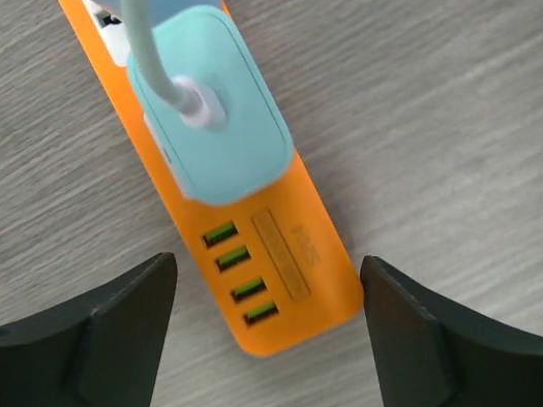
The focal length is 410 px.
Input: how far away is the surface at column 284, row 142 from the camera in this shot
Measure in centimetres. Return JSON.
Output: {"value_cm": 9.5}
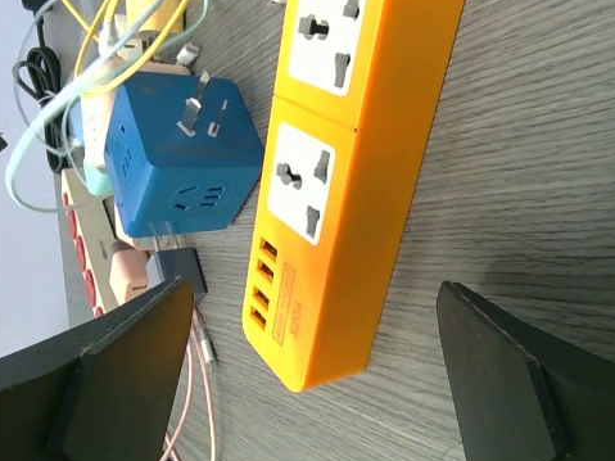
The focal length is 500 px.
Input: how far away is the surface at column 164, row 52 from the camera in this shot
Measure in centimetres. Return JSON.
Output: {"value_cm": 31.7}
